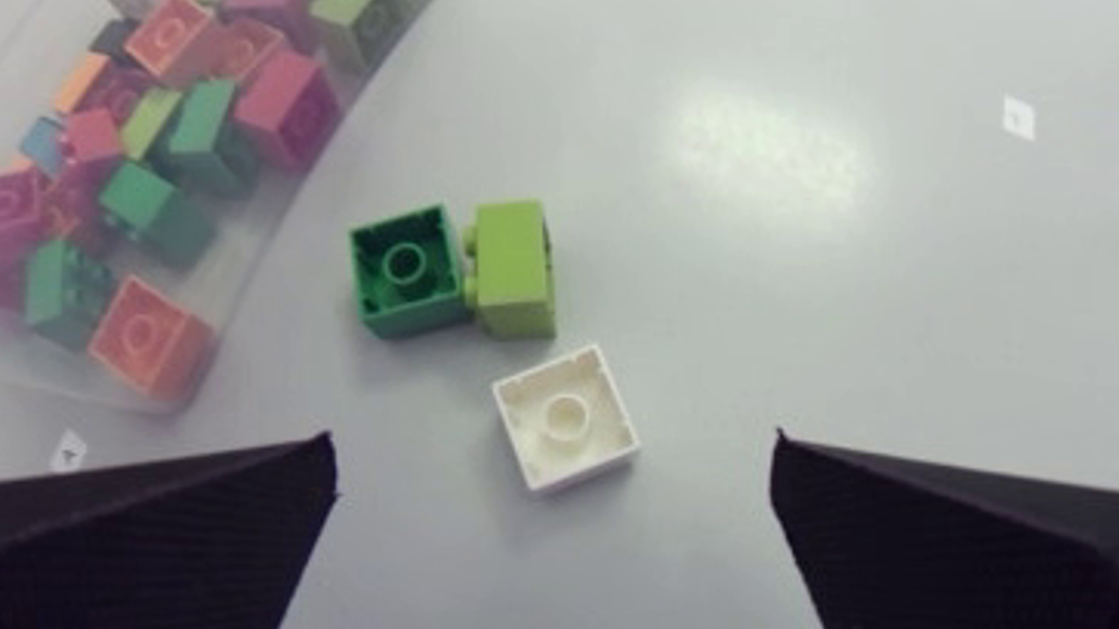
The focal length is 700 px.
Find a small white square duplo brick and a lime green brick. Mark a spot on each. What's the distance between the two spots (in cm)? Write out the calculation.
Small white square duplo brick: at (562, 408), depth ~ 18.7 cm
Lime green brick: at (507, 245), depth ~ 19.6 cm
Difference in the image plane ~ 4.7 cm
Depth difference = 19.6 - 18.7 = 0.9 cm
Straight-line distance = sqrt(difference in the image plane**2 + depth difference**2) = sqrt(4.7**2 + 0.9**2) = 4.8 cm
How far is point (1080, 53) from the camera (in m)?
0.242
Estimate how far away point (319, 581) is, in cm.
19.3
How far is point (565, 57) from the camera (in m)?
0.259
